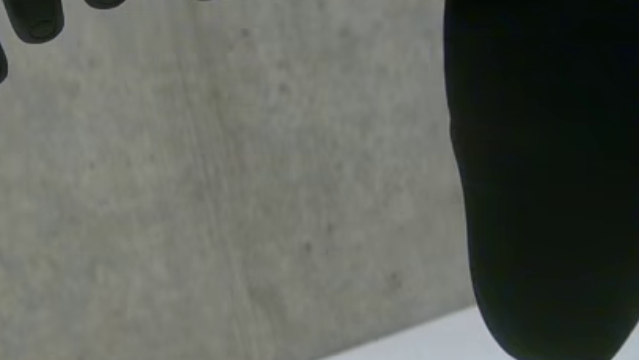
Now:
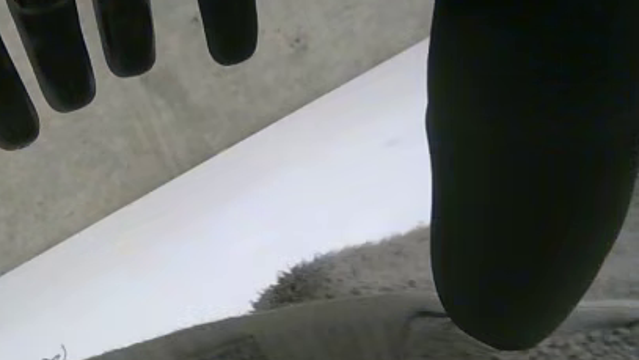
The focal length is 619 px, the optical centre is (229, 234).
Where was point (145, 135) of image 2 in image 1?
[239, 339]
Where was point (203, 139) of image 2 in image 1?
[290, 350]
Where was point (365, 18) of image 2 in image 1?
[459, 265]
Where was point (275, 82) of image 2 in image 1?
[366, 310]
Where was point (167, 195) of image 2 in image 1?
out of view
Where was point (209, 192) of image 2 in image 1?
out of view
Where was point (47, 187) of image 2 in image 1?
out of view
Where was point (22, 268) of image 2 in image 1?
out of view
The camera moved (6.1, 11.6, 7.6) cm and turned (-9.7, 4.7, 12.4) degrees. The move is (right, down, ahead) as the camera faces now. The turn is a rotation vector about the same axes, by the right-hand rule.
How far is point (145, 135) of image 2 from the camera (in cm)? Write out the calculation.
Match in image 1: (239, 339)
Lens distortion: small
Corrected for the turn = (239, 339) rotated by (9.7, -4.7, -12.4) degrees = (199, 235)
Parallax in y = 235 − 135 = 100 px
Pixels from centre = 235 − 234 = 1 px
Depth = (focal length × move down − pixels from centre × move ahead) / parallax = (619 × 11.6 − 1 × 7.6) / 100 = (7180.4 − 7.6) / 100 = 7172.8 / 100 = 71.7 cm
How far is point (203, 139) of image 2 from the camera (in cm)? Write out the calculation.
Match in image 1: (290, 350)
Lens distortion: small
Corrected for the turn = (290, 350) rotated by (9.7, -4.7, -12.4) degrees = (251, 234)
Parallax in y = 234 − 139 = 95 px
Pixels from centre = 234 − 234 = 0 px
Depth = (focal length × move down − pixels from centre × move ahead) / parallax = (619 × 11.6 − 0 × 7.6) / 95 = (7180.4 − 0) / 95 = 7180.4 / 95 = 75.6 cm
